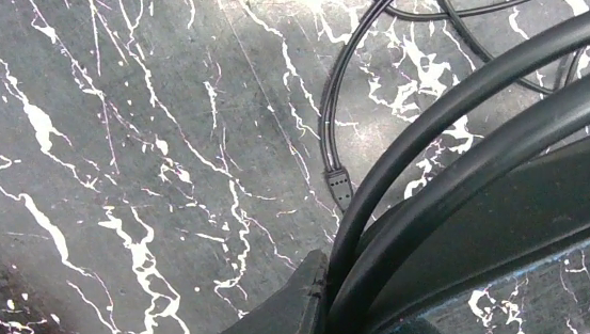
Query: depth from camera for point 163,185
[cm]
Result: roughly 30.0 centimetres
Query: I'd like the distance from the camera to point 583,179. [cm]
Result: roughly 7.5 centimetres
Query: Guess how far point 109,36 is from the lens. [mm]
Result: roughly 275 millimetres
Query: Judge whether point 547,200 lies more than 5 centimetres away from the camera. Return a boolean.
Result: true
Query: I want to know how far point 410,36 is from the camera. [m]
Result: roughly 0.275 metres
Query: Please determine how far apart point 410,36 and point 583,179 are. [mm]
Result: roughly 215 millimetres
